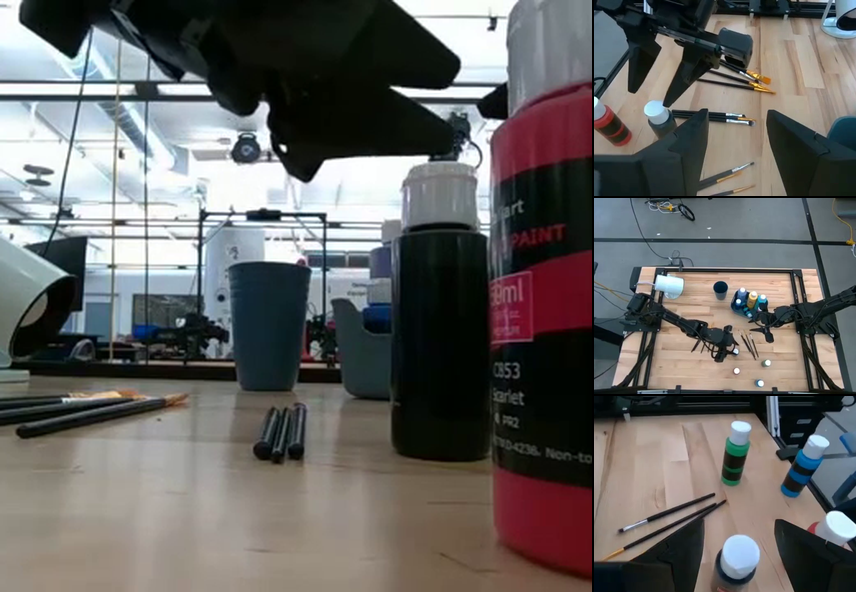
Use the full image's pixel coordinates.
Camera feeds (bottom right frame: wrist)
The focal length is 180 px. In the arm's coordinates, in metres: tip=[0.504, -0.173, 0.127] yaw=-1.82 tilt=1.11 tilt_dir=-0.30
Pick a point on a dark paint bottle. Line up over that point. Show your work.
Dark paint bottle: at (736, 565)
Where the gripper would land: (734, 550)
Error right in the image ≈ 0.001 m
Error up in the image ≈ -0.011 m
Image right, in the arm's axes = (cos(yaw), sin(yaw)) = (cos(-1.82), sin(-1.82)) = (-0.247, -0.969)
Image up, in the arm's axes = (-sin(yaw), cos(yaw)) = (0.969, -0.247)
Move = error right * image right + error up * image up = 0.001 * (-0.247, -0.969) + (-0.011) * (0.969, -0.247) = (-0.011, 0.002) m
Target = tip + move = (0.504, -0.173) + (-0.011, 0.002) = (0.493, -0.171) m
Distance to move = sqrt((-0.011)^2 + 0.002^2) = 0.011 m
Already lined up (within 0.02 m)? 0.011 < 0.02, so yes
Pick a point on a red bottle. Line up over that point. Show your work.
Red bottle: at (833, 531)
Where the gripper would land: (734, 550)
Error right in the image ≈ 0.085 m
Error up in the image ≈ 0.020 m
Image right, in the arm's axes = (cos(yaw), sin(yaw)) = (cos(-1.82), sin(-1.82)) = (-0.247, -0.969)
Image up, in the arm's axes = (-sin(yaw), cos(yaw)) = (0.969, -0.247)
Move = error right * image right + error up * image up = 0.085 * (-0.247, -0.969) + 0.020 * (0.969, -0.247) = (-0.002, -0.087) m
Target = tip + move = (0.504, -0.173) + (-0.002, -0.087) = (0.502, -0.260) m
Distance to move = sqrt((-0.002)^2 + (-0.087)^2) = 0.087 m
Already lined up (within 0.02 m)? 0.087 >= 0.02, so no
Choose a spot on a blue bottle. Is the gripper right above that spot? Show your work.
Blue bottle: at (802, 466)
Where the gripper would land: (734, 550)
Error right in the image ≈ 0.104 m
Error up in the image ≈ 0.144 m
Image right, in the arm's axes = (cos(yaw), sin(yaw)) = (cos(-1.82), sin(-1.82)) = (-0.247, -0.969)
Image up, in the arm's axes = (-sin(yaw), cos(yaw)) = (0.969, -0.247)
Move = error right * image right + error up * image up = 0.104 * (-0.247, -0.969) + 0.144 * (0.969, -0.247) = (0.114, -0.136) m
Target = tip + move = (0.504, -0.173) + (0.114, -0.136) = (0.618, -0.309) m
Distance to move = sqrt(0.114^2 + (-0.136)^2) = 0.177 m
Lined up (within 0.02 m)? 0.177 >= 0.02, so no
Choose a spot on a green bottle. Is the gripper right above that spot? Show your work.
Green bottle: at (734, 454)
Where the gripper would land: (734, 550)
Error right in the image ≈ 0.008 m
Error up in the image ≈ 0.155 m
Image right, in the arm's axes = (cos(yaw), sin(yaw)) = (cos(-1.82), sin(-1.82)) = (-0.247, -0.969)
Image up, in the arm's axes = (-sin(yaw), cos(yaw)) = (0.969, -0.247)
Move = error right * image right + error up * image up = 0.008 * (-0.247, -0.969) + 0.155 * (0.969, -0.247) = (0.148, -0.046) m
Target = tip + move = (0.504, -0.173) + (0.148, -0.046) = (0.652, -0.219) m
Distance to move = sqrt(0.148^2 + (-0.046)^2) = 0.155 m
Lined up (within 0.02 m)? 0.155 >= 0.02, so no
